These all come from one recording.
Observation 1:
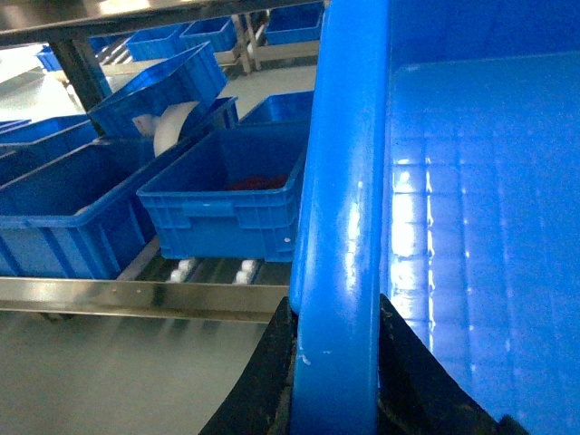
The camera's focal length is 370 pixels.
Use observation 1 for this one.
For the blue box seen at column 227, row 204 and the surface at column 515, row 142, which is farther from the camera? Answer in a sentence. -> Depth comparison of the blue box seen at column 227, row 204 and the surface at column 515, row 142: the farther is the blue box seen at column 227, row 204.
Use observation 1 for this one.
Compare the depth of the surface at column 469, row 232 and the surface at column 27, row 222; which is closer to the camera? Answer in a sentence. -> Between the surface at column 469, row 232 and the surface at column 27, row 222, the one that comes first in depth is the surface at column 469, row 232.
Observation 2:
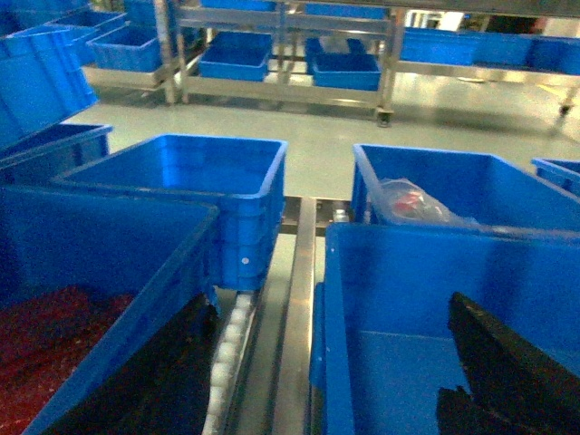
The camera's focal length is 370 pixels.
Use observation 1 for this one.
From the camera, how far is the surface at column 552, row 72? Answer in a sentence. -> From where the picture was taken, the surface at column 552, row 72 is about 0.259 meters away.
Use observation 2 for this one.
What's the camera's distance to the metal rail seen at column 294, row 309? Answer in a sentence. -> Relative to the camera, the metal rail seen at column 294, row 309 sits at a depth of 0.550 meters.
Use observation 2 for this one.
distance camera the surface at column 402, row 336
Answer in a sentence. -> The depth of the surface at column 402, row 336 is 0.502 meters.
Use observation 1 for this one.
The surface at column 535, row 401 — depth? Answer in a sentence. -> The range from the camera to the surface at column 535, row 401 is 0.190 meters.
